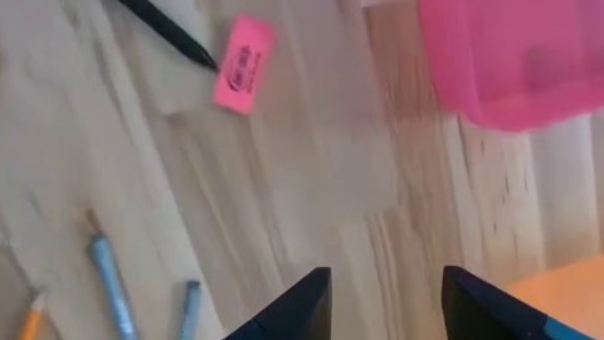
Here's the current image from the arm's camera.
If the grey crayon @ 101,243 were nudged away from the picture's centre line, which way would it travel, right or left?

left

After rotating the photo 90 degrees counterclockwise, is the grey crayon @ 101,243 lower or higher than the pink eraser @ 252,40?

lower

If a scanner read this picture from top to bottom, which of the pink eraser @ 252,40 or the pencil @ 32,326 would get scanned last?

the pencil

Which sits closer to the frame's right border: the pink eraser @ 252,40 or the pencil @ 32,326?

the pink eraser

